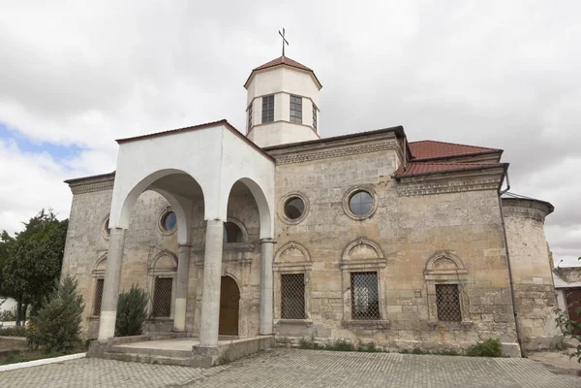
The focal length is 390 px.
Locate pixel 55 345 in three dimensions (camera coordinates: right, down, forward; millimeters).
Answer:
(-6367, 4109, 10617)

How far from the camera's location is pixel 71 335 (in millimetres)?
10852

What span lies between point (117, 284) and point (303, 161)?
6837mm

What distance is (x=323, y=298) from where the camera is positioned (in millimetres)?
11914

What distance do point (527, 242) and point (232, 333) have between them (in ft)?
33.3

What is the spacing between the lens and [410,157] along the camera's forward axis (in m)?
15.0

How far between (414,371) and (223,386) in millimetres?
4169

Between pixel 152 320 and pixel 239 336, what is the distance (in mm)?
3591

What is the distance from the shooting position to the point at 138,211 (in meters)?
15.6

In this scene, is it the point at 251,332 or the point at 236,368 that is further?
the point at 251,332

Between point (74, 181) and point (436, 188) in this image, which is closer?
point (436, 188)

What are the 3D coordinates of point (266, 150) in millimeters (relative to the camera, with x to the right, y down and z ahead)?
(-835, -1516, 13781)

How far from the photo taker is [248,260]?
12953mm

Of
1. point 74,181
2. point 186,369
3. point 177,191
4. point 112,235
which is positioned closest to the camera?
point 186,369

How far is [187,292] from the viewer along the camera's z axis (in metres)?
13.6

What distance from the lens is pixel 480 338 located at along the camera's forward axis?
1022 cm

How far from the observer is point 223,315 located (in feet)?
42.7

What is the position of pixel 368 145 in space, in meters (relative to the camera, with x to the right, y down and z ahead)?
(2.50, -1.57, 12.56)

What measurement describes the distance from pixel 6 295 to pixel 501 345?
64.4 ft

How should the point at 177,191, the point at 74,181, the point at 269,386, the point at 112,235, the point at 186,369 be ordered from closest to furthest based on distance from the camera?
the point at 269,386 → the point at 186,369 → the point at 112,235 → the point at 177,191 → the point at 74,181

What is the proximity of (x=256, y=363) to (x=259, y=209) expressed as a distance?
16.6 ft

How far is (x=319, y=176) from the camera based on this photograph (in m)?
13.0

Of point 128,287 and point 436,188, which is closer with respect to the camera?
point 436,188
